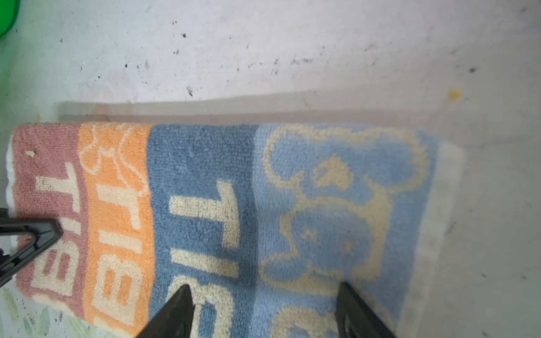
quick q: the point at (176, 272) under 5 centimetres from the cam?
nope

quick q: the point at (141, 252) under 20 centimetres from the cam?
yep

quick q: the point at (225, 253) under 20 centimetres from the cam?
yep

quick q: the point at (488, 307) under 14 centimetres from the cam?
yep

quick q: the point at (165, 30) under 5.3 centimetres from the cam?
nope

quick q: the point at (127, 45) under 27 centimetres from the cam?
yep

